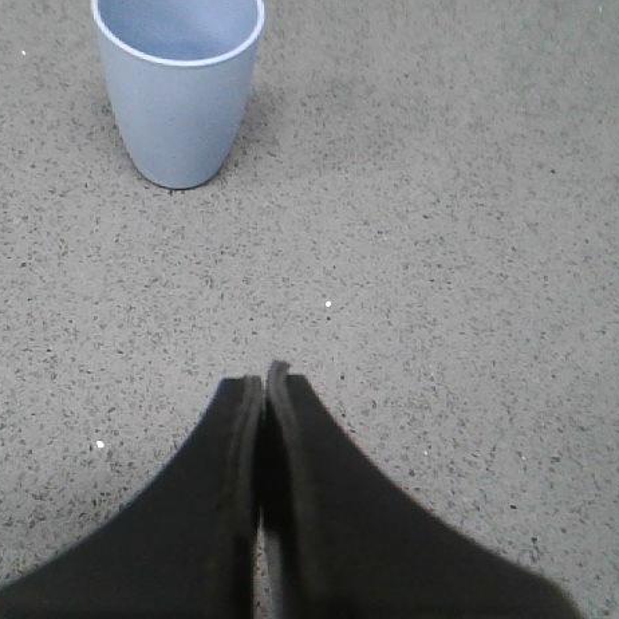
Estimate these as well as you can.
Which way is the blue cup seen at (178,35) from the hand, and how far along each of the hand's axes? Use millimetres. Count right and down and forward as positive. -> [-41, -65, 279]
